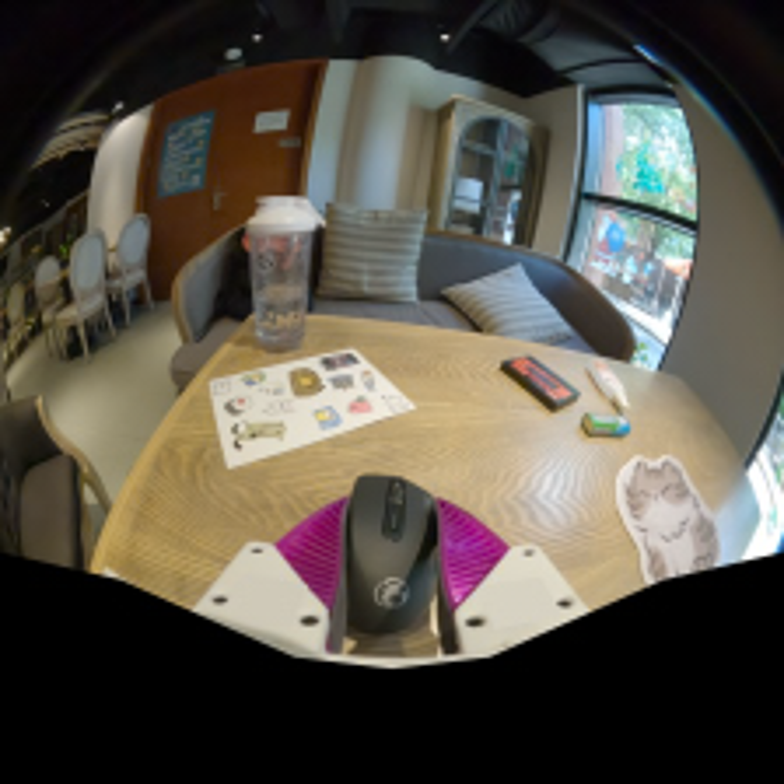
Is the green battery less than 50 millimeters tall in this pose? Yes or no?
Yes
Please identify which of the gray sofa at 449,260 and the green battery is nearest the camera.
The green battery
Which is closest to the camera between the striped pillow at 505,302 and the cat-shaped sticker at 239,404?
The cat-shaped sticker
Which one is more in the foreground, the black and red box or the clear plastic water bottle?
The clear plastic water bottle
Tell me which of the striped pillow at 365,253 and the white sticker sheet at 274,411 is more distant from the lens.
The striped pillow
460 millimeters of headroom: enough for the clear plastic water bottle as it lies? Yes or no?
Yes
